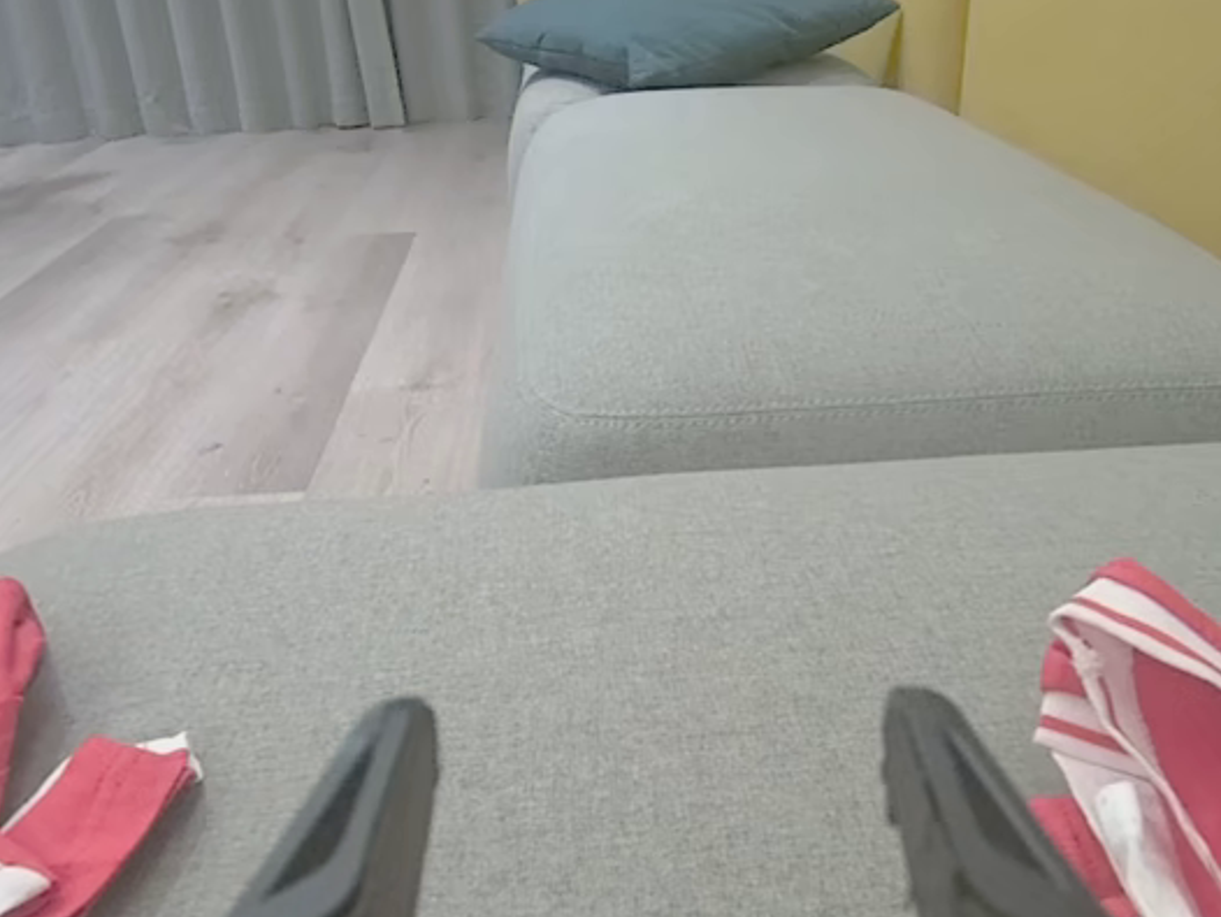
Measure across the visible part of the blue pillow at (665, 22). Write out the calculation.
True size ≈ 65.3 cm
Edge pixels: (481, 33), (893, 10)
Size in the image = sqrt((893 - 481)^2 + (33 - 10)^2) = 413 px
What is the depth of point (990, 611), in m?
0.375
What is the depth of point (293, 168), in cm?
301.0
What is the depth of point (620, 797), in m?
0.310
